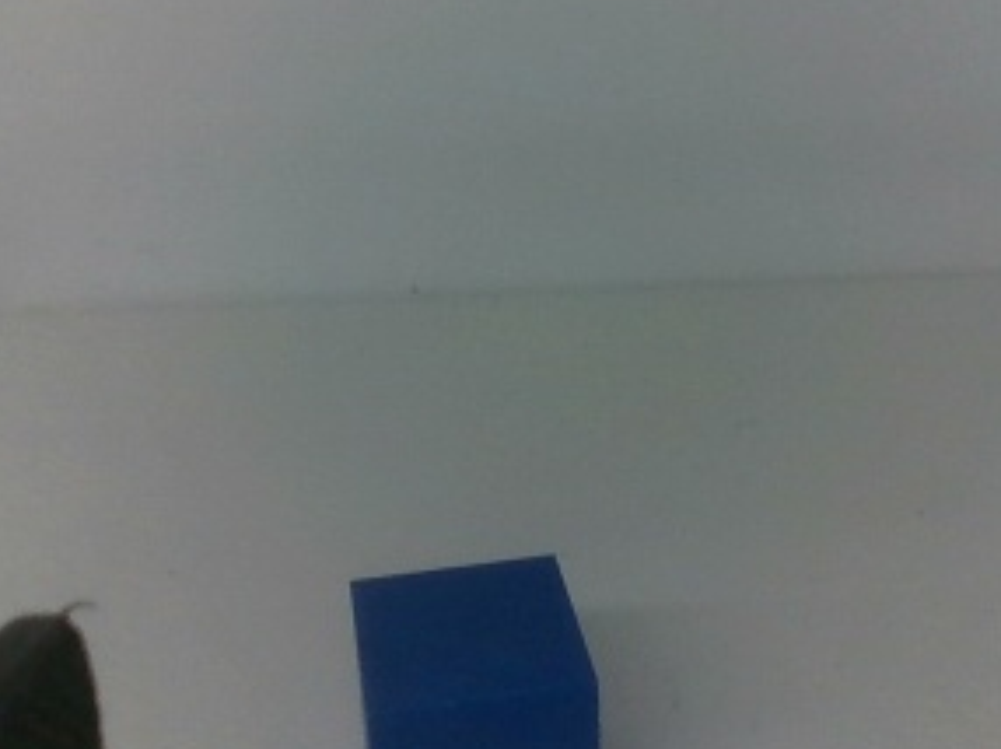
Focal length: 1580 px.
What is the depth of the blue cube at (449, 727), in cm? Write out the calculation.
True size ≈ 4.7 cm
Endpoints: (368, 736), (595, 712)
Size in pixels = √((595 − 368)² + (736 − 712)²) = 228 px
Distance from the camera = focal length × true size ÷ size in pixels = 1580 × 4.7 ÷ 228 = 32.6 cm
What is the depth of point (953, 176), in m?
0.621
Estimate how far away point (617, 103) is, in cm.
60.3
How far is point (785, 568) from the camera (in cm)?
45.9
